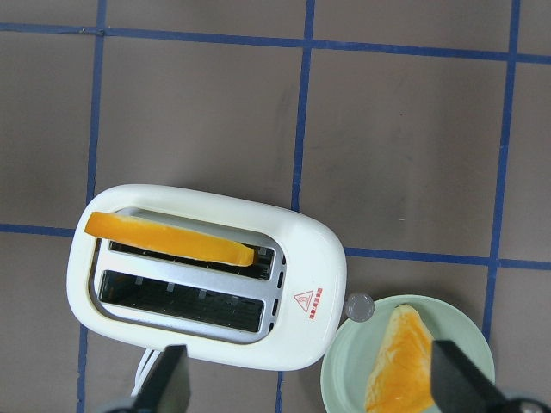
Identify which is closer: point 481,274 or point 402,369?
point 402,369

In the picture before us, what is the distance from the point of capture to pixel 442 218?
1.536 feet

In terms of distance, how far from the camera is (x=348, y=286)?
1.556 ft

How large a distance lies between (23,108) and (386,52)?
0.431m

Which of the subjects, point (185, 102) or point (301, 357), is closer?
point (301, 357)

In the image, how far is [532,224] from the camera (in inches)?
18.36

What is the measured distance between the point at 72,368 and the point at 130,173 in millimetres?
251

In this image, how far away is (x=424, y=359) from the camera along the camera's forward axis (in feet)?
1.411

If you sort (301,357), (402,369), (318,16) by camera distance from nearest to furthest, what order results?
1. (301,357)
2. (402,369)
3. (318,16)

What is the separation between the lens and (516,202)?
465 mm

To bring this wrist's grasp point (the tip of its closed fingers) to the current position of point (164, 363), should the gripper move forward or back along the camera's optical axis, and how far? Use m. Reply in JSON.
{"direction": "back", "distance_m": 0.031}

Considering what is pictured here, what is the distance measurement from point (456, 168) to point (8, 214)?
537mm

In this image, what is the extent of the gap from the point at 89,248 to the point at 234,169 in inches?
7.83

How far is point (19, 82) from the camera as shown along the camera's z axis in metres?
0.468

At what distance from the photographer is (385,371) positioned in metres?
0.436

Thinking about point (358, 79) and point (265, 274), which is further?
point (358, 79)

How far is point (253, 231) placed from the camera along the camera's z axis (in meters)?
0.311

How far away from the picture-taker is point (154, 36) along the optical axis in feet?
1.518

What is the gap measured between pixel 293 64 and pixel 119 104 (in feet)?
0.687

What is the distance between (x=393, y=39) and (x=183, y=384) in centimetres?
44.0

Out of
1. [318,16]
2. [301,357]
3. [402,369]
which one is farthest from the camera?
[318,16]

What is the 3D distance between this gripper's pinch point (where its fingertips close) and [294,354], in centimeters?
15.9

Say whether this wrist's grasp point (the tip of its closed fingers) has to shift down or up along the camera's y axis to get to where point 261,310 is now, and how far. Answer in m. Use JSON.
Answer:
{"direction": "down", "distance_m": 0.028}

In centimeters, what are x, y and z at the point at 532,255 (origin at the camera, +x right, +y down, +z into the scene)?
(29.7, 6.0, 46.8)

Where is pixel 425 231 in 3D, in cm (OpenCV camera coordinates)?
(17.1, 3.3, 46.9)

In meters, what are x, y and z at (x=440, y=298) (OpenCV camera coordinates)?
(0.190, 0.113, 0.473)

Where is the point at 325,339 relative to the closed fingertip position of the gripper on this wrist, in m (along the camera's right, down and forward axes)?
(0.024, 0.046, 0.150)
